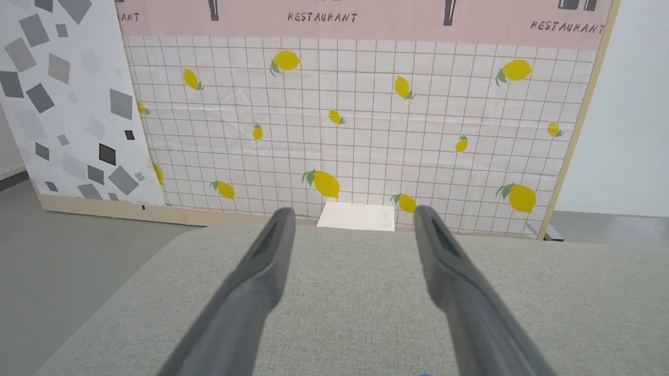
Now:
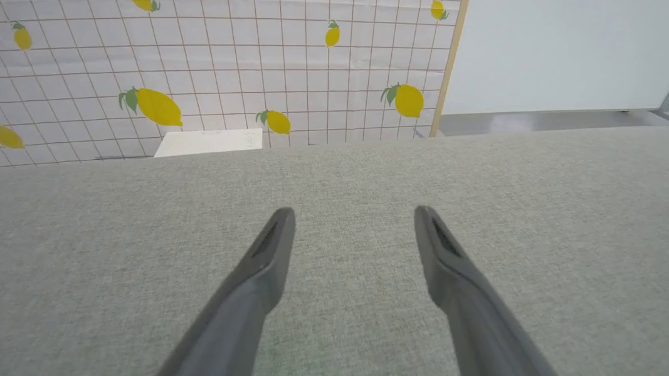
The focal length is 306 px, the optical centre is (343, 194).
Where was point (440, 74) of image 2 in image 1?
[553, 179]
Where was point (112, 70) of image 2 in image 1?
[304, 157]
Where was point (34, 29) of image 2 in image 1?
[265, 129]
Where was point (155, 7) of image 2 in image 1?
[342, 121]
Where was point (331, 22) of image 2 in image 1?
[461, 135]
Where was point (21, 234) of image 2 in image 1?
[328, 263]
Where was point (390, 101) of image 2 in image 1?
[504, 196]
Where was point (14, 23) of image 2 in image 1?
[255, 124]
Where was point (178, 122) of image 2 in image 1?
[336, 195]
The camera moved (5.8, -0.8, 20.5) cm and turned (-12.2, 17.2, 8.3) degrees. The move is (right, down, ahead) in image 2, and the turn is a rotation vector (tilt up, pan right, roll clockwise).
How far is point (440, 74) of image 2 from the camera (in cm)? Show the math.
Match in image 1: (553, 179)
Lens distortion: small
Corrected for the turn = (553, 179) rotated by (12.2, -17.2, -8.3) degrees = (435, 97)
Shift in y = 97 - 74 = 23 px
Pixels from centre = 97 - 194 = -97 px
Depth = (focal length · move down - pixels from centre · move ahead) / shift = (306 · (-0.8) - (-97) · 20.5) / 23 = (-244.8 - (-1988.5)) / 23 = 1743.7 / 23 = 75.8 cm
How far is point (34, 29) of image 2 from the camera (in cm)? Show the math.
Match in image 1: (265, 129)
Lens distortion: too large to triangulate
Estimated depth ≈ 53.9 cm
